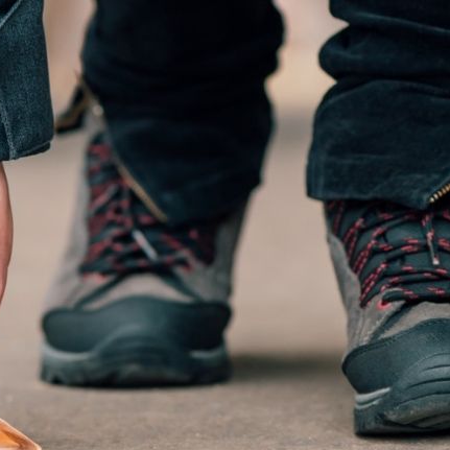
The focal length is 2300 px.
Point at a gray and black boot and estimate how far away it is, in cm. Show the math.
Position in the image: (137, 289)
Edges: (103, 131), (145, 385)
Apparent span = sqrt((145 - 103)^2 + (385 - 131)^2) = 257 px
Real span ≈ 14.8 cm
Distance from the camera = focal length * real span / apparent span = 2300 * 14.8 / 257 = 132.5 cm
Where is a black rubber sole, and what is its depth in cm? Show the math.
Position in the image: (136, 363)
Edges: (42, 365), (230, 363)
Apparent span = sqrt((230 - 42)^2 + (365 - 363)^2) = 188 px
Real span ≈ 10.6 cm
Distance from the camera = focal length * real span / apparent span = 2300 * 10.6 / 188 = 129.7 cm
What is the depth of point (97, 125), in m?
1.383
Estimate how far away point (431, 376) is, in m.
1.095
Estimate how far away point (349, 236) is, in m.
1.202
